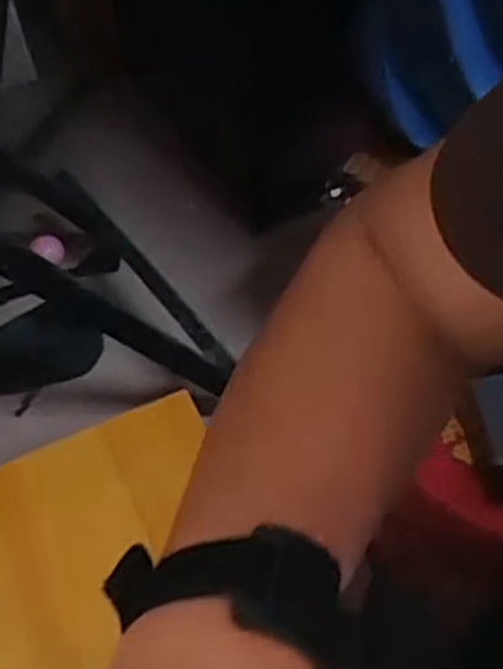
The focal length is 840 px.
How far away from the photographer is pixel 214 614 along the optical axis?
234 millimetres

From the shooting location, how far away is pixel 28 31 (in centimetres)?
123.6

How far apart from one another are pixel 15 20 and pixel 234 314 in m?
0.508

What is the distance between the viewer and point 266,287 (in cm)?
122.0

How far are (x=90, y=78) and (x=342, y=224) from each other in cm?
121.5

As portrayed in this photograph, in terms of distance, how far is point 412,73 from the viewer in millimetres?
755

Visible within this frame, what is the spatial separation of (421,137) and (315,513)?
59.1 centimetres

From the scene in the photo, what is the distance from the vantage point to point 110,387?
111.4 centimetres

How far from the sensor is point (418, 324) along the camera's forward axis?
0.319 m

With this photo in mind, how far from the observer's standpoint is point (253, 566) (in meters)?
0.238

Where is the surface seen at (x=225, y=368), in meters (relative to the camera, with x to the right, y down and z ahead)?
(-0.031, 0.041, 0.971)

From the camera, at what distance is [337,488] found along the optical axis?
0.290 metres

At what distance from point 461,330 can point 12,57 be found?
3.757ft

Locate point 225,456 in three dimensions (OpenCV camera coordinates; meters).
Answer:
(-0.009, 0.043, 0.288)

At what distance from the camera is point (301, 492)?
286 mm

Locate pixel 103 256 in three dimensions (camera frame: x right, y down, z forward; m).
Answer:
(-0.223, -0.114, 1.269)
